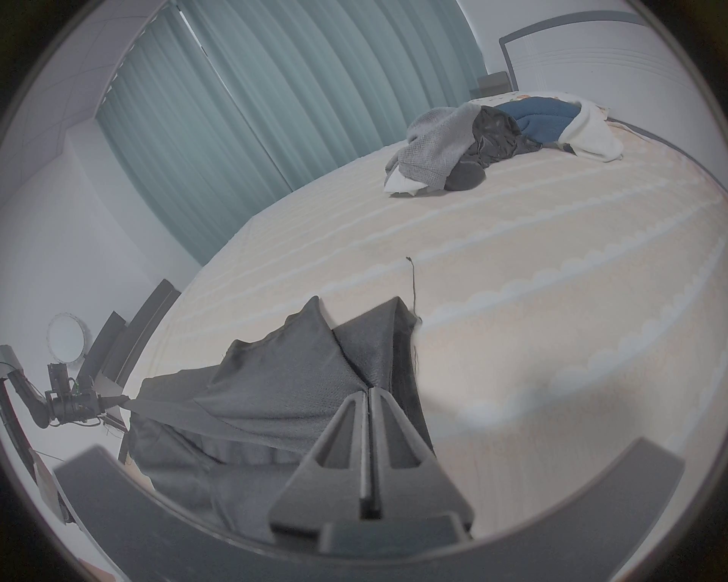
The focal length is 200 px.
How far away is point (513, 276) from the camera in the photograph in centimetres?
13.6

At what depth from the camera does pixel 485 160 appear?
0.285 m

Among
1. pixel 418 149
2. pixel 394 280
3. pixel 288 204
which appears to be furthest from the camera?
pixel 288 204

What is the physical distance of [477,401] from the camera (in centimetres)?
9.4

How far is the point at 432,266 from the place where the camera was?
18.4 centimetres

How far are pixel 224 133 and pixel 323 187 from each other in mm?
1267

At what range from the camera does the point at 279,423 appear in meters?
0.137

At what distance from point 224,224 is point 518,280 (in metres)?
2.278

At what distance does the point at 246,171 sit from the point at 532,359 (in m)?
1.913

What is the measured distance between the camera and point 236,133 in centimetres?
108.2

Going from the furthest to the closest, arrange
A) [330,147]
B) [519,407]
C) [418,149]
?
[330,147] > [418,149] > [519,407]

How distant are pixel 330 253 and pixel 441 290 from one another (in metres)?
0.182

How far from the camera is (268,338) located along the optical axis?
0.688ft

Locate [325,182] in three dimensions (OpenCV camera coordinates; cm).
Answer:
(-17.8, -50.1, 83.1)

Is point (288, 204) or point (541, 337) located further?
point (288, 204)

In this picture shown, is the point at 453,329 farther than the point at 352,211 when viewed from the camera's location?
No

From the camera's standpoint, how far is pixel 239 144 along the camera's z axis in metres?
1.149

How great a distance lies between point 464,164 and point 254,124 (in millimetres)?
1629

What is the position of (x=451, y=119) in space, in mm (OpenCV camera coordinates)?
(135, -266, 228)

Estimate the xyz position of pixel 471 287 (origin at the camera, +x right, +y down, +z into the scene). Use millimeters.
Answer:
(88, -3, 148)

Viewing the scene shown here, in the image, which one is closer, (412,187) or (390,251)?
(390,251)

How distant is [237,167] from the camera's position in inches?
50.30

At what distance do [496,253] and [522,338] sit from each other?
0.088 m
